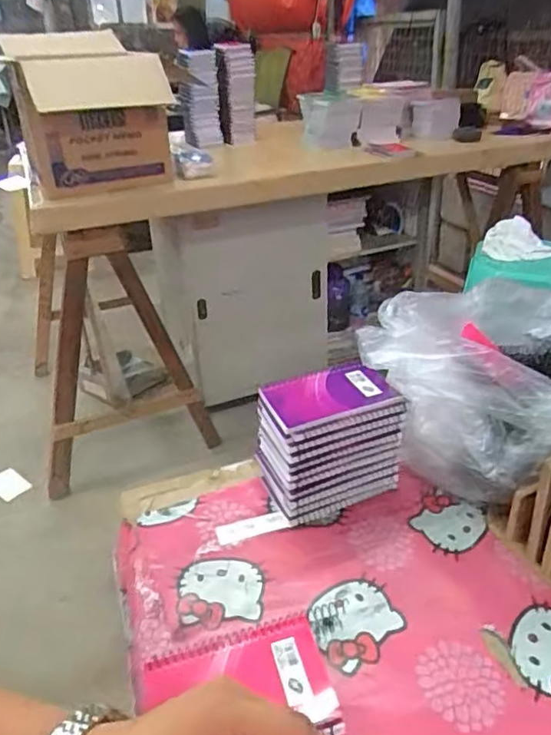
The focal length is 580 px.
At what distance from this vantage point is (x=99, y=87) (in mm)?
1210

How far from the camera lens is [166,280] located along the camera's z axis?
201.0 cm

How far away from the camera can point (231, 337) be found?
2010mm

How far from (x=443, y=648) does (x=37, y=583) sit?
1191 millimetres

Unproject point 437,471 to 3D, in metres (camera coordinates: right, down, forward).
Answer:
(0.176, 0.111, 0.627)

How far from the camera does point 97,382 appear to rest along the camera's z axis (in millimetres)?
1999

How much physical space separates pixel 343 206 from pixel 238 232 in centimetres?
36.6

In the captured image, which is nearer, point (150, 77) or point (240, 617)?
point (240, 617)

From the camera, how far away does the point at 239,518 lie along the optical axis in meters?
0.630

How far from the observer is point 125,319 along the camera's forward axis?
2.232m

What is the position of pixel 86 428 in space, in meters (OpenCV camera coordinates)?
(-0.506, 0.162, 1.590)

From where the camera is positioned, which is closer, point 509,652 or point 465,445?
point 509,652

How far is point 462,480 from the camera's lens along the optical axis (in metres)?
0.602

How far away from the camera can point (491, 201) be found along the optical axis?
7.787ft

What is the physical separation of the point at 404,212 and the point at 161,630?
1.667 meters

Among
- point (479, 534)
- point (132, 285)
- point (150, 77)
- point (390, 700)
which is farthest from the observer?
point (132, 285)

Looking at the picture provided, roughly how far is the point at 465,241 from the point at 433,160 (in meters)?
1.269

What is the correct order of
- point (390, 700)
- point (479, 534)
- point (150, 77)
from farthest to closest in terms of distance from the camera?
point (150, 77), point (479, 534), point (390, 700)

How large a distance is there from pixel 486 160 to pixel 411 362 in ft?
4.438

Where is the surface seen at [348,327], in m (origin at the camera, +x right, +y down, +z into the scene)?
(0.274, -0.151, 2.146)

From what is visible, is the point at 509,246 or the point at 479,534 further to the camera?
the point at 509,246

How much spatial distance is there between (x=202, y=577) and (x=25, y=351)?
1.983 m

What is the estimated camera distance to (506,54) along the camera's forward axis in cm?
208.6
